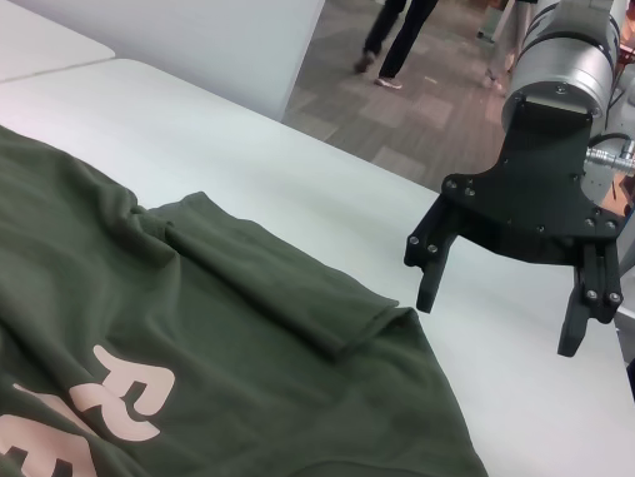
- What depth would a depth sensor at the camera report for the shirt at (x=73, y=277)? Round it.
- Roughly 44cm from the viewpoint.
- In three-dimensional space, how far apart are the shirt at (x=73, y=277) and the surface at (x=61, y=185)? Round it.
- About 12cm.
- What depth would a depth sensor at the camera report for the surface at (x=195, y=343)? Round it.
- Looks like 43cm.
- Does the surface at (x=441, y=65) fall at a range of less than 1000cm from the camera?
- yes
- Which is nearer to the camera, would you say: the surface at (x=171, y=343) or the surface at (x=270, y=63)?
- The surface at (x=171, y=343).
